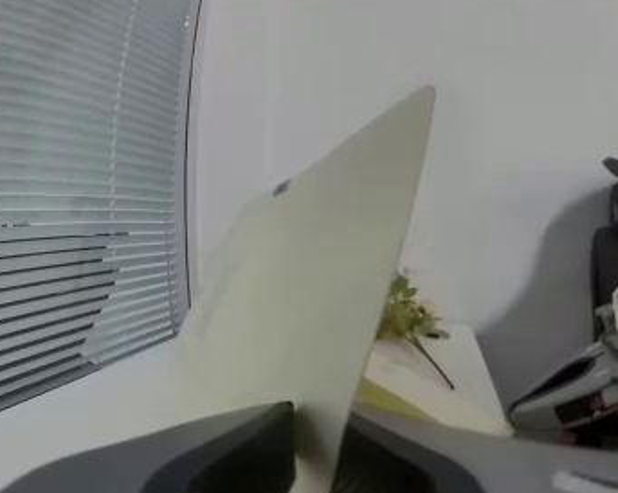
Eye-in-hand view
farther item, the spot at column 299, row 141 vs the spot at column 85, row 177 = The spot at column 299, row 141
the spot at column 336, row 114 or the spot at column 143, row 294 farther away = The spot at column 336, row 114
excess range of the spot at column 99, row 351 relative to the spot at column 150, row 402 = 3.4 inches
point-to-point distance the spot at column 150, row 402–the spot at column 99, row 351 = 7.1 inches
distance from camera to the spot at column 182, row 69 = 20.7 inches
